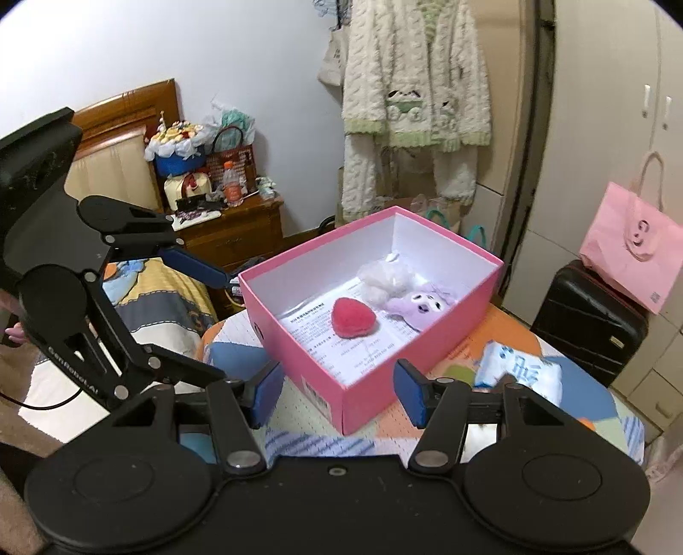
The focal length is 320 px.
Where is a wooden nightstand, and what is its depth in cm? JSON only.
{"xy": [245, 232], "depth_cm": 116.3}
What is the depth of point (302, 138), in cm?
141.1
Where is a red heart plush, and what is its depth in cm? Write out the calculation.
Pixel: (354, 319)
Endpoints: (331, 318), (376, 318)
Span in the image = 376 - 331 = 45 px
Real span ≈ 6.0 cm
Depth = focal length · real span / span in the image = 320 · 6.0 / 45 = 42.7 cm
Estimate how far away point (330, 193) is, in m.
1.67
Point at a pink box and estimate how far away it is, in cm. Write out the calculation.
Pixel: (290, 280)
Endpoints: (323, 235), (434, 365)
Span in the image = √((434 - 323)² + (365 - 235)²) = 171 px
Real span ≈ 22.9 cm
Depth = focal length · real span / span in the image = 320 · 22.9 / 171 = 42.9 cm
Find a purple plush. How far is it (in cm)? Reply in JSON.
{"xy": [425, 305], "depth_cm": 42.8}
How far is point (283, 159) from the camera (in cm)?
143.3
